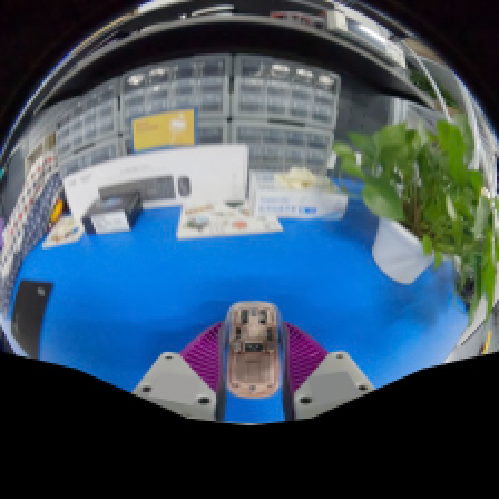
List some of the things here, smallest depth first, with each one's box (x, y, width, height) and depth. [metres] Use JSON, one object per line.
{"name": "white plant pot", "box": [372, 218, 62, 67], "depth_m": 0.264}
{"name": "yellow card", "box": [131, 109, 65, 42], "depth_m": 0.325}
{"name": "small black box", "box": [82, 192, 61, 42], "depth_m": 0.338}
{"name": "sticker sheet", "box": [176, 203, 107, 35], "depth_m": 0.408}

